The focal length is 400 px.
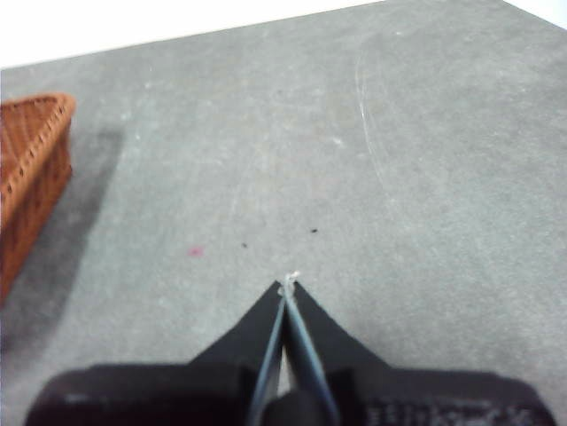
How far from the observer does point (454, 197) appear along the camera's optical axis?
0.998ft

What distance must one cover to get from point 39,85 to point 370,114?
1.572 feet

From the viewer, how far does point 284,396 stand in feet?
0.239

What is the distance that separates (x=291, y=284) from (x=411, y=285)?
0.153 meters

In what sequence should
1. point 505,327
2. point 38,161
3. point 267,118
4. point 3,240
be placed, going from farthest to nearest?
point 267,118
point 38,161
point 3,240
point 505,327

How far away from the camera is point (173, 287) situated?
0.269 meters

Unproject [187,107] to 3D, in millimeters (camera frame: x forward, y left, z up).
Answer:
(466, 120, 121)

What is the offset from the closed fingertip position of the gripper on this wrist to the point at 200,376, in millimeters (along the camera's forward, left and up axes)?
(-68, 13, 7)

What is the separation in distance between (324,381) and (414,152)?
1.016ft

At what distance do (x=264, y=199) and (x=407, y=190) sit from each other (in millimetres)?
115

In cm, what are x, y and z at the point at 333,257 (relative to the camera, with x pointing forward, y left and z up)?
(27.5, -3.0, -3.2)

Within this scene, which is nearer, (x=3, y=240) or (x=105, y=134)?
(x=3, y=240)

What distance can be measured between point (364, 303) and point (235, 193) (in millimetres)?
148

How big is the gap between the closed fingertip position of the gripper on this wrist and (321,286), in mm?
137

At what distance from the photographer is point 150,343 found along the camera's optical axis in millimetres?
240

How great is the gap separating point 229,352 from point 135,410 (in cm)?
3.1

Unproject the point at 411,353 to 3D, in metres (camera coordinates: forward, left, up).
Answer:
(0.219, -0.066, -0.077)

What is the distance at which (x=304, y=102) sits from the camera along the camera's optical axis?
0.446 m

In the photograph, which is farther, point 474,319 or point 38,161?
point 38,161

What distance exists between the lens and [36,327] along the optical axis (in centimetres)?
25.8

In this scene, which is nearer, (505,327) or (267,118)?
(505,327)

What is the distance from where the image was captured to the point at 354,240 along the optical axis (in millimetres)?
284

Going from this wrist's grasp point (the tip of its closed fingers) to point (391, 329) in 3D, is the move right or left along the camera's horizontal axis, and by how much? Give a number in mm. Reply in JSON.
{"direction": "right", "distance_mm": 57}

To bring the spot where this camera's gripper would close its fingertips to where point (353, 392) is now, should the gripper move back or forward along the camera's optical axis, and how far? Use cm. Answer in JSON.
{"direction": "back", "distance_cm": 6.8}

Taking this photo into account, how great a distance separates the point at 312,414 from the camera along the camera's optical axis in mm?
70

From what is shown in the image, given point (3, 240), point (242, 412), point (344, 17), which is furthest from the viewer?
point (344, 17)

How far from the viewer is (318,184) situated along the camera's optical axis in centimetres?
33.6
